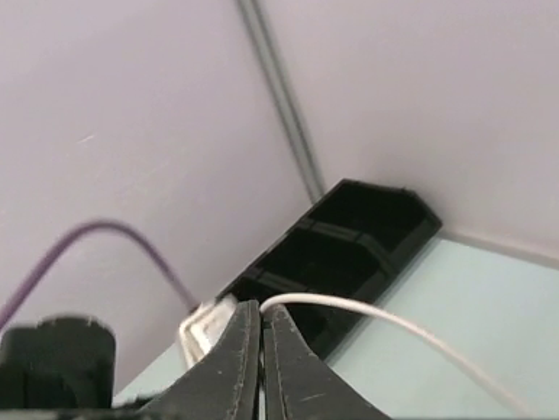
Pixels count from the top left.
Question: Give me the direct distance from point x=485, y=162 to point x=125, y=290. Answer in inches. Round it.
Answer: 22 inches

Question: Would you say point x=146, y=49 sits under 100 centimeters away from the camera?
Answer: yes

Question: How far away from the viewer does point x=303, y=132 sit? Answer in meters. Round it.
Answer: 1.00 meters

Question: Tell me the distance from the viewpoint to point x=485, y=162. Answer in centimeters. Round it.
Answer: 76 centimeters

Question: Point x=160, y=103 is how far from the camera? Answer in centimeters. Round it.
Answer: 84 centimeters

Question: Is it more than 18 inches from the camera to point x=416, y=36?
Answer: yes

